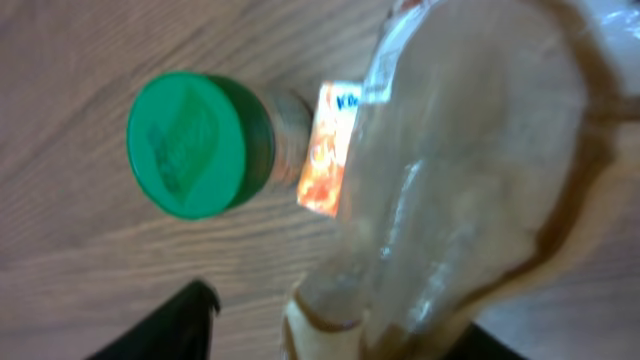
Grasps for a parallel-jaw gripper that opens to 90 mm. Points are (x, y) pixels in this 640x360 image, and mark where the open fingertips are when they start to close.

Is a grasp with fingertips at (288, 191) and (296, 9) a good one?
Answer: No

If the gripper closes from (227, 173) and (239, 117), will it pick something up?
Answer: No

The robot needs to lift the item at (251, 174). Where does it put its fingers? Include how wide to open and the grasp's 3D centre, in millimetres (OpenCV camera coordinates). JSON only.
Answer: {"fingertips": [[237, 55], [257, 224]], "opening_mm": 85, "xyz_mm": [-35, -18, 164]}

